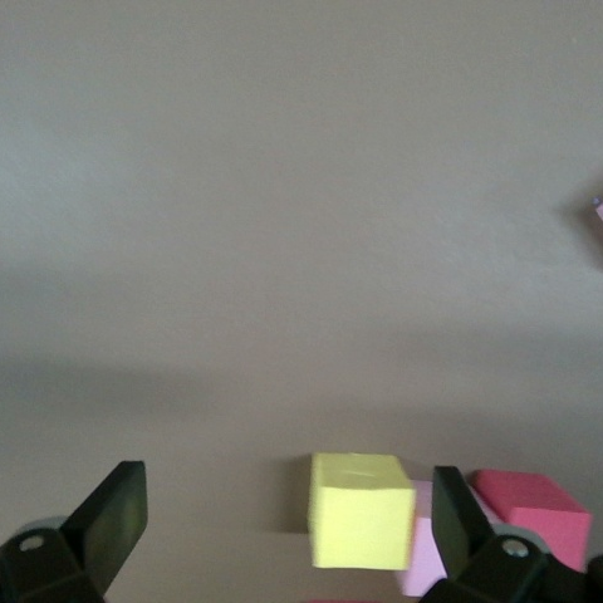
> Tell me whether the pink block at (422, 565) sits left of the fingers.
no
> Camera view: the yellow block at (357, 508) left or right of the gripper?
I'm going with right.
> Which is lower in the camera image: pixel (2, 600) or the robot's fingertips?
In the camera image, pixel (2, 600) appears lower than the robot's fingertips.
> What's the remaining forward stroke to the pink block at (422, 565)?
16.2 centimetres in the pointing direction.
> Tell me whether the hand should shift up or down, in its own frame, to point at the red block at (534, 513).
In the gripper's frame, the vertical direction toward the red block at (534, 513) is down.
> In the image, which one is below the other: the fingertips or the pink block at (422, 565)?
The pink block at (422, 565) appears below the fingertips in the image.
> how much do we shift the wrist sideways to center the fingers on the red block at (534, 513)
For the red block at (534, 513): 16.1 centimetres to the right.
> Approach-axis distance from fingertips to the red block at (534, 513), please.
Close to 16.8 centimetres.
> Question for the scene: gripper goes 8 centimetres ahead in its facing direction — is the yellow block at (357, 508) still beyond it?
yes
